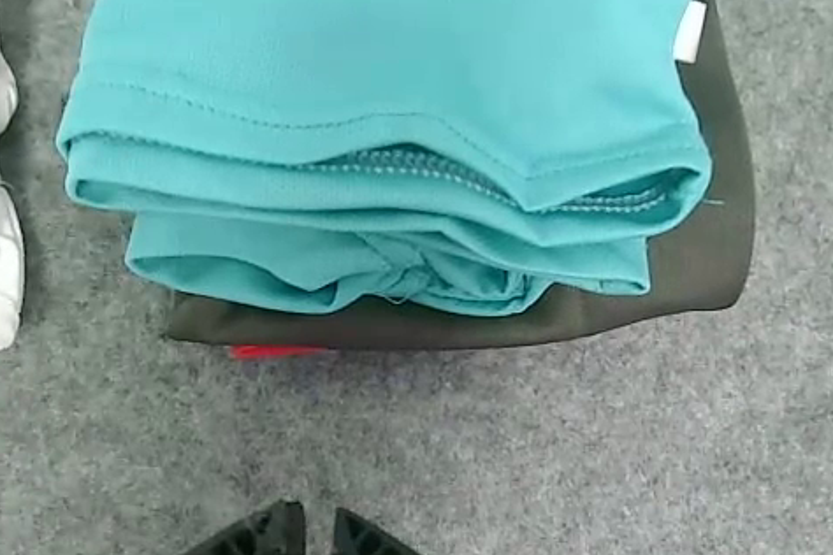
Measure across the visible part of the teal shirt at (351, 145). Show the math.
True size ≈ 14.3 cm
Opposite edges: (60, 145), (703, 145)
Apparent size = 703 − 60 = 643 px
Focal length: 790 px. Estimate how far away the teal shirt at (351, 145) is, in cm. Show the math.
Depth = focal length × true size ÷ apparent size = 790 × 14.3 ÷ 643 = 17.6 cm
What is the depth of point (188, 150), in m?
0.173
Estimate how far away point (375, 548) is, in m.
0.127
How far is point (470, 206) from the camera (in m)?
0.176
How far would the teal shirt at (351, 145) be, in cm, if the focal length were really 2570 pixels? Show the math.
Depth = focal length × true size ÷ apparent size = 2570 × 14.3 ÷ 643 = 57.2 cm
